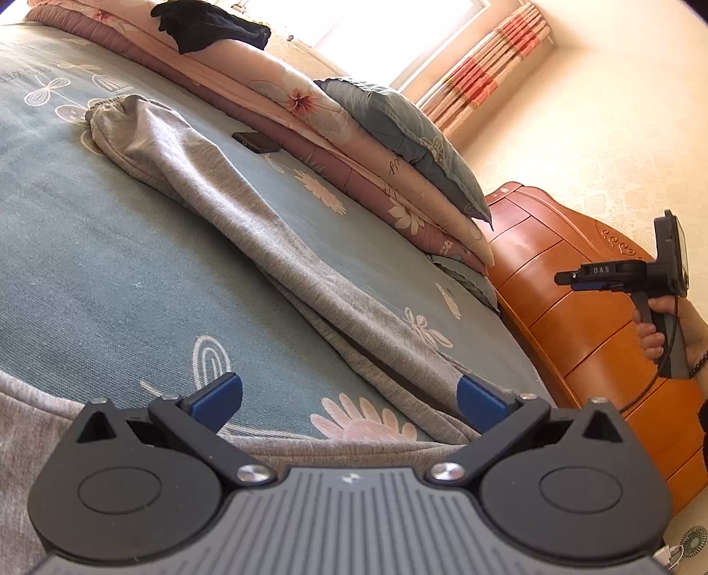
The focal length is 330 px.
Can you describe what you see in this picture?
Your gripper is over a bed with a blue-grey floral sheet and a grey garment lying on it, with a phone, rolled floral bedding, pillows and a wooden headboard beyond, and a hand holding a dark device at the right.
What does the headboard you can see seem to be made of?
Polished reddish-brown wood
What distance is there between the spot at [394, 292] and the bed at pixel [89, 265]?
Somewhere around 0.442 m.
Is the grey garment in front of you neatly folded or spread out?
It is spread out loosely across the bed, not neatly folded.
